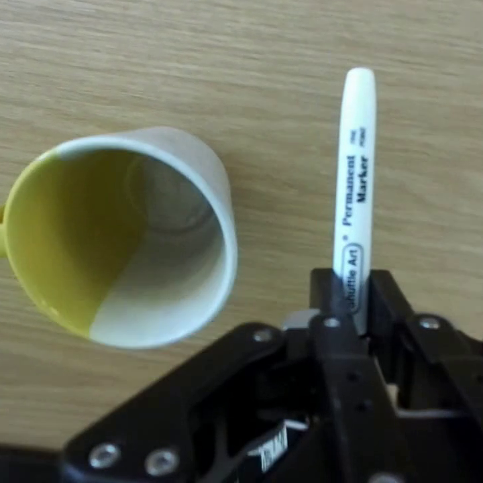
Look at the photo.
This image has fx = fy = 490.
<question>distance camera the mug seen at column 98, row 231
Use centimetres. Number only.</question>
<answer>27.8</answer>
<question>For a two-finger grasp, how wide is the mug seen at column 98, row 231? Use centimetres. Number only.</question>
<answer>10.4</answer>
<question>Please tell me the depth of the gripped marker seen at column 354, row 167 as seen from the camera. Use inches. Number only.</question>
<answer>6.2</answer>
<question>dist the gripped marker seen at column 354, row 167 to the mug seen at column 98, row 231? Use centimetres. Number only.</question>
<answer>17.4</answer>
